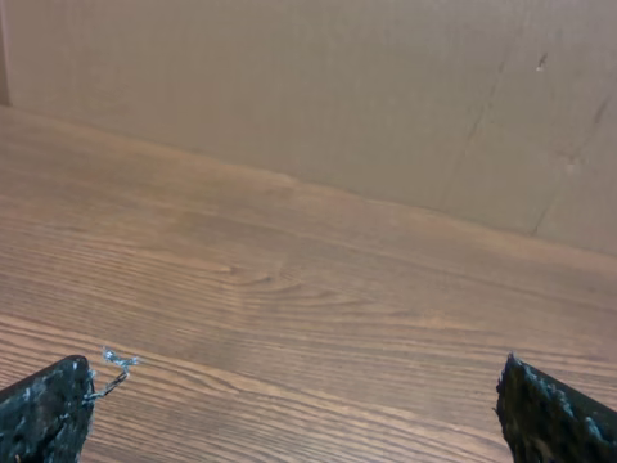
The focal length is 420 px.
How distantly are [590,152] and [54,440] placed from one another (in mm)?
672

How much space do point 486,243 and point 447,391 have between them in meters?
0.300

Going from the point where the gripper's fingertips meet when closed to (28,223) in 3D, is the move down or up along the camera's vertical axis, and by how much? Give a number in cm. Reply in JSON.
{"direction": "up", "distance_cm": 4.2}

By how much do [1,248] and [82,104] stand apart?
337mm

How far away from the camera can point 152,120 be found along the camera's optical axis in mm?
613

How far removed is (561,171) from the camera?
0.586 m

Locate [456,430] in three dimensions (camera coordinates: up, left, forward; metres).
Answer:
(-0.142, -0.106, 0.298)

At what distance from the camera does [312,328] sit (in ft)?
1.166

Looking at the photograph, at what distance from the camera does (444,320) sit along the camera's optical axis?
1.326ft

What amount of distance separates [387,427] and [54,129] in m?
0.591

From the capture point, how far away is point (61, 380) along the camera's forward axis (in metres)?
0.081

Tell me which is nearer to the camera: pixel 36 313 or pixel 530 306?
pixel 36 313

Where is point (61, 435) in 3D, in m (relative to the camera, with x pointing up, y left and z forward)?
(-0.041, 0.049, 0.082)

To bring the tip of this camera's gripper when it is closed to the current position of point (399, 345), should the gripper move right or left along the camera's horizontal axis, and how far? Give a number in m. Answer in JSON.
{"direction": "right", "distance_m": 0.081}

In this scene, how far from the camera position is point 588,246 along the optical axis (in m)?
0.634

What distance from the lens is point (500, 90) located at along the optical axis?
546 millimetres

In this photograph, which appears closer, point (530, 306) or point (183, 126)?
point (530, 306)

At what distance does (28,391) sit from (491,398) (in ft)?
1.121

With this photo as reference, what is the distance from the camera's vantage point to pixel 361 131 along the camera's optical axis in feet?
1.935

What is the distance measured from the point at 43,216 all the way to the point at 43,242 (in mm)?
46

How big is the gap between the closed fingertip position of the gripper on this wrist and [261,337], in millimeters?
246

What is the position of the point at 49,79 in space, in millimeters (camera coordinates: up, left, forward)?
(224, 380, 602)

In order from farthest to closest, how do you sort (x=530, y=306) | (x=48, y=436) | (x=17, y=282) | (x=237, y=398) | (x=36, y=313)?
(x=530, y=306) > (x=17, y=282) > (x=36, y=313) > (x=237, y=398) > (x=48, y=436)

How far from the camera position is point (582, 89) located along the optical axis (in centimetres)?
53.6

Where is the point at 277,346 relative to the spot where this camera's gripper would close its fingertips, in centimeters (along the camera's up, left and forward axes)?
(-5.7, 2.2, 23.4)

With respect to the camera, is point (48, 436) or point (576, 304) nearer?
point (48, 436)

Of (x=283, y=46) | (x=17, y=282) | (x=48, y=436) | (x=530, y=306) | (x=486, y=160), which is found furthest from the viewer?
(x=486, y=160)
